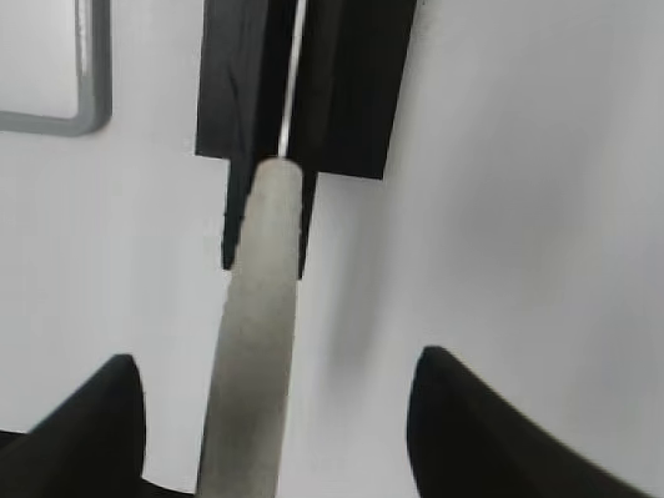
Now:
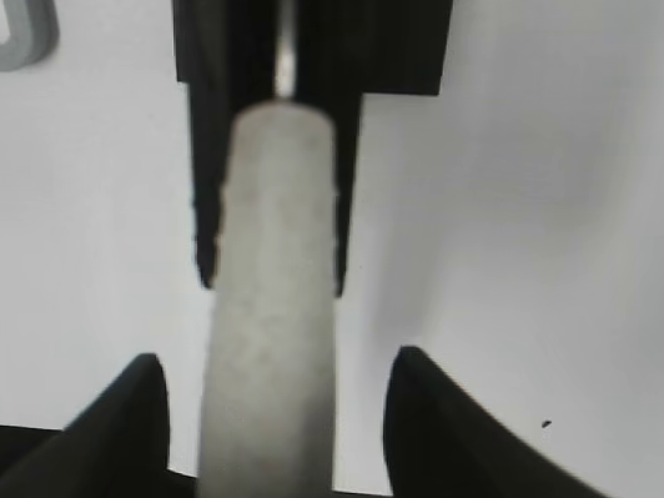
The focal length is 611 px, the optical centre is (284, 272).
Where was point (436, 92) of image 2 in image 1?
[380, 178]
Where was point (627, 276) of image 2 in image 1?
[522, 326]
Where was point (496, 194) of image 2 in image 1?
[423, 255]
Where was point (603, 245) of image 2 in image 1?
[503, 300]
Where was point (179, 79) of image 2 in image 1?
[197, 153]
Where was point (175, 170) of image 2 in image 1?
[184, 219]
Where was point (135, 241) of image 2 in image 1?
[145, 273]
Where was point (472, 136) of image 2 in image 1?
[406, 211]
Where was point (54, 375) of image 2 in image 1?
[60, 384]
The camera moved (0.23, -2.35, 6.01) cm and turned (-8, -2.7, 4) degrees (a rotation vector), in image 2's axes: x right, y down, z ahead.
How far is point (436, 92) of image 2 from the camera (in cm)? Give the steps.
Match in image 1: (380, 178)
Lens distortion: small
Corrected for the turn = (380, 178) rotated by (8, 2.7, -4) degrees = (403, 79)
Disparity in x = 403 − 436 = -33 px
Pixels from centre = 403 − 284 = 119 px
Depth = (focal length × move right − pixels from centre × move ahead) / disparity = (611 × 0.23 − 119 × 6.01) / (-33) = (140.53 − 715.19) / (-33) = -574.66 / (-33) = 17.4 cm
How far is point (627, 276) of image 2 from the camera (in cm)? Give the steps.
Match in image 1: (522, 326)
Lens distortion: small
Corrected for the turn = (522, 326) rotated by (8, 2.7, -4) degrees = (556, 223)
Disparity in x = 556 − 627 = -71 px
Pixels from centre = 556 − 284 = 272 px
Depth = (focal length × move right − pixels from centre × move ahead) / disparity = (611 × 0.23 − 272 × 6.01) / (-71) = (140.53 − 1634.72) / (-71) = -1494.19 / (-71) = 21.0 cm
